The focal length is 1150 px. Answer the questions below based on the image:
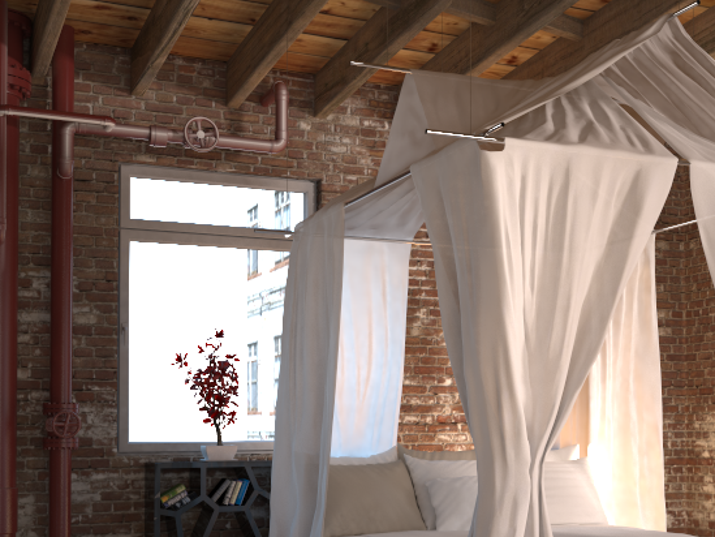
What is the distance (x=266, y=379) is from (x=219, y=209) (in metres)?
1.13

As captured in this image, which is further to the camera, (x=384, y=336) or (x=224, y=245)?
(x=224, y=245)

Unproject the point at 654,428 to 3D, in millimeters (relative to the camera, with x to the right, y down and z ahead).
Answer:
(1631, 869, 6142)

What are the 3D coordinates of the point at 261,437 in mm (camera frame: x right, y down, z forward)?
(-619, 1095, 7489)

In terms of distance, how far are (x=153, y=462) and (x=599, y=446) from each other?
2691 mm

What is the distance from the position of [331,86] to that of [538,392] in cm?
375

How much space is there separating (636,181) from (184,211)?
3.76 m

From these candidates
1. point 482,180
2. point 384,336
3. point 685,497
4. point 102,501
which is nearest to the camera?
point 482,180

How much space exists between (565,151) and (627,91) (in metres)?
1.07

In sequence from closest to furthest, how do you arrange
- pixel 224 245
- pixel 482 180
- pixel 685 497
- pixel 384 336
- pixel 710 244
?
pixel 482 180
pixel 710 244
pixel 384 336
pixel 224 245
pixel 685 497

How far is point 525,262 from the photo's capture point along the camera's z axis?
425 centimetres

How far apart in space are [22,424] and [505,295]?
382 cm

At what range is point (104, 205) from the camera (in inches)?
286

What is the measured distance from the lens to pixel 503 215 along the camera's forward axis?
165 inches

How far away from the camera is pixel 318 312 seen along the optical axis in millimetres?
5813

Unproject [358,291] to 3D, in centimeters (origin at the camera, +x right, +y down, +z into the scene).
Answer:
(1, 13, 639)

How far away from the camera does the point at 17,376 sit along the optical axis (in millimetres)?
6939

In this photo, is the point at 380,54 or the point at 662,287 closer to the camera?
the point at 380,54

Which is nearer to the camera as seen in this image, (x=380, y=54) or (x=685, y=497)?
(x=380, y=54)

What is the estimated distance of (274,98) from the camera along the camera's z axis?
24.6 ft

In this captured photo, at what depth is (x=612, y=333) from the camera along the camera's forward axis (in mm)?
6575

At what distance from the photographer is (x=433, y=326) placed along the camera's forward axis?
26.0 feet

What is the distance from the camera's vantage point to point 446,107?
5.12 metres
